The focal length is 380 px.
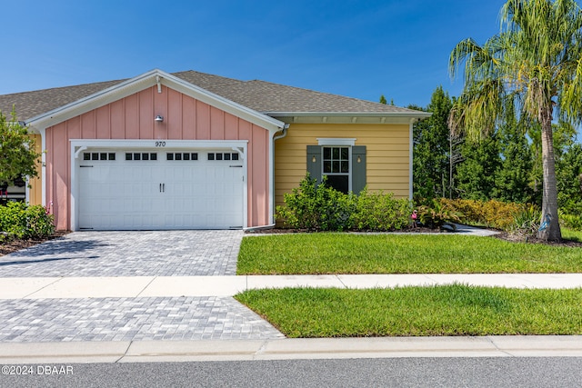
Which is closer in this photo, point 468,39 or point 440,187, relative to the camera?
point 468,39

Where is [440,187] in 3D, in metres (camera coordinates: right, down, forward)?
(10.65, -0.45, 27.00)

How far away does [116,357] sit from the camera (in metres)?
3.58

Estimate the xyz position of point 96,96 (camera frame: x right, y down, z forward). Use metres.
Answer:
(-5.87, -2.94, 11.47)

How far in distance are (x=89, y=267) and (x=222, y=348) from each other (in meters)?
4.72

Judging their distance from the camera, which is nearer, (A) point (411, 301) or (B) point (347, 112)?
(A) point (411, 301)

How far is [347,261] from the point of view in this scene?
24.8 ft

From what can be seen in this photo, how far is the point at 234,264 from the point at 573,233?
11.9 m

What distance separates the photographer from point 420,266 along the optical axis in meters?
7.14

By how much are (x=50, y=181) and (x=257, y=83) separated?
9.27 m

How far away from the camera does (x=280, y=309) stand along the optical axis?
15.5 ft

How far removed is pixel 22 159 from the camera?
30.8 feet

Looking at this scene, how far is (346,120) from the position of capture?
13.1m

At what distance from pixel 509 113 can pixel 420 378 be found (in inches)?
379

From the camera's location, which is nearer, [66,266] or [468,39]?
[66,266]

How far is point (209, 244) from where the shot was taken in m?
9.74

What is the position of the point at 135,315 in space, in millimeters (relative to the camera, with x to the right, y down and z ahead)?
(-1910, 1493, 4645)

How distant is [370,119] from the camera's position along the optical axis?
515 inches

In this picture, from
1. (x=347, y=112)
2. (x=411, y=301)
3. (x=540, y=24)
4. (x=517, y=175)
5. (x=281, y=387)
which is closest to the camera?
(x=281, y=387)

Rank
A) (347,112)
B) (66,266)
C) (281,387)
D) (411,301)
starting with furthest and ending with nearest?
(347,112)
(66,266)
(411,301)
(281,387)

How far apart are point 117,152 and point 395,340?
10993 mm

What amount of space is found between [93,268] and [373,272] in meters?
5.23

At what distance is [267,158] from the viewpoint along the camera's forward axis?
12211mm
